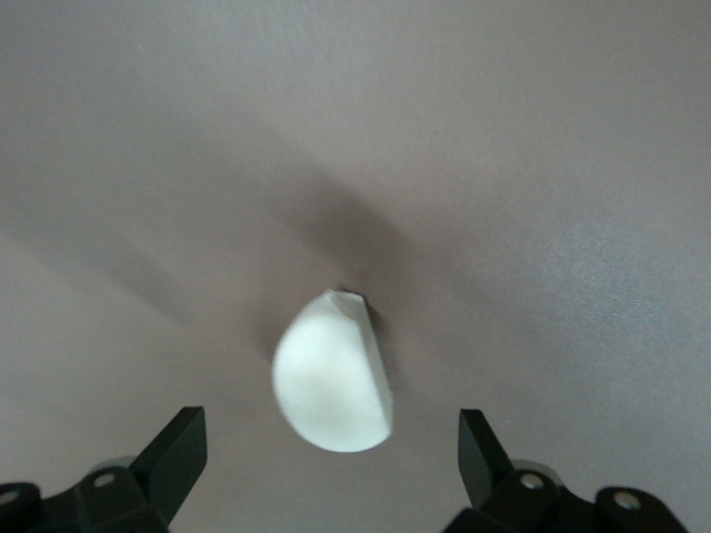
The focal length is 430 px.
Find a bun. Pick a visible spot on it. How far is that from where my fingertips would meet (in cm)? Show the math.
Where the fingertips would meet: pixel (331, 434), depth ≈ 16.4 cm
Bun: pixel (333, 372), depth ≈ 16.6 cm
Ahead = object depth - fingertip depth = 16.6 - 16.4 = 0.2 cm
Right of the fingertips ≈ 0.1 cm
Down from the fingertips ≈ -2.3 cm
Straight-line distance = √(ahead² + right² + down²) = √(0.2² + 0.1² + (-2.3)²) = 2.3 cm
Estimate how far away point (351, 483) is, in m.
0.22
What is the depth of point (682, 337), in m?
0.19
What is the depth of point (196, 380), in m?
0.21
